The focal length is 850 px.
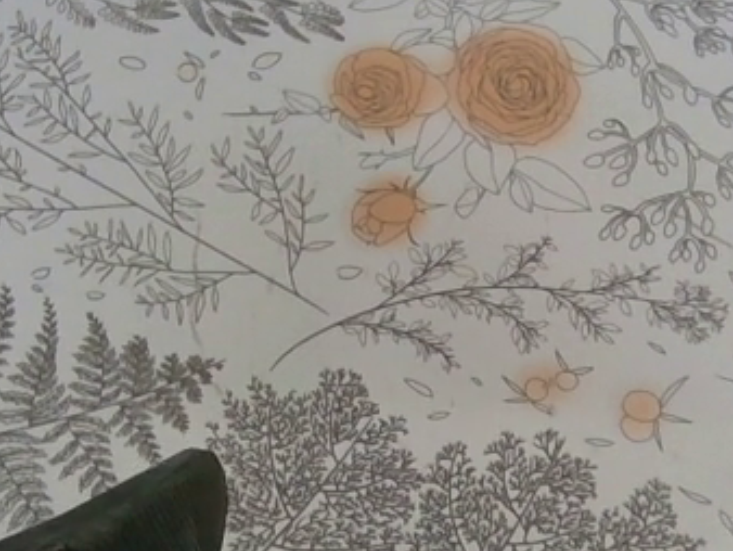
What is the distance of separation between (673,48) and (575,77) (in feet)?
0.107

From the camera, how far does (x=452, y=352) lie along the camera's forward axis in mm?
242

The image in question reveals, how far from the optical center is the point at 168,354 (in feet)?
0.812

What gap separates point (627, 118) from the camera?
25.7 centimetres

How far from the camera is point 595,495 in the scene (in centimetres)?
22.8

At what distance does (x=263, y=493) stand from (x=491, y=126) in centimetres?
12.6

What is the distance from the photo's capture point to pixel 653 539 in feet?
0.732

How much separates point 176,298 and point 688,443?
15.2 cm

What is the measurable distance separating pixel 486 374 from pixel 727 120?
0.357ft

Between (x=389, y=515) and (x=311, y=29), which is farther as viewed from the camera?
(x=311, y=29)

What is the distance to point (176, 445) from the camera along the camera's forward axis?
0.240 meters

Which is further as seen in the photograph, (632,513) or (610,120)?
(610,120)

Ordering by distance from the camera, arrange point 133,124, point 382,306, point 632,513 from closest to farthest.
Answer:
point 632,513 < point 382,306 < point 133,124

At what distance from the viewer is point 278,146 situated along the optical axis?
262 millimetres

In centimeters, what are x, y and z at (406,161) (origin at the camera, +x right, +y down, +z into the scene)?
(1.3, -3.3, 25.8)

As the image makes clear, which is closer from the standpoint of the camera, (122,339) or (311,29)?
(122,339)

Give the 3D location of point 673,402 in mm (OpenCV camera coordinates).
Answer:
(88, 36, 233)

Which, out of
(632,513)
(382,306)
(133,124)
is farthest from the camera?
(133,124)

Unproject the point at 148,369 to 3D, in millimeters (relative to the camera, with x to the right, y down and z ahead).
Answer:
(-61, 27, 247)

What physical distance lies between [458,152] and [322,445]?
9.5cm

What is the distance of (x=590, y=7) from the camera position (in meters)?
0.268

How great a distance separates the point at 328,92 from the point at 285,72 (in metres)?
0.015

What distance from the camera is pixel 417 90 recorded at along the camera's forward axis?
0.264m
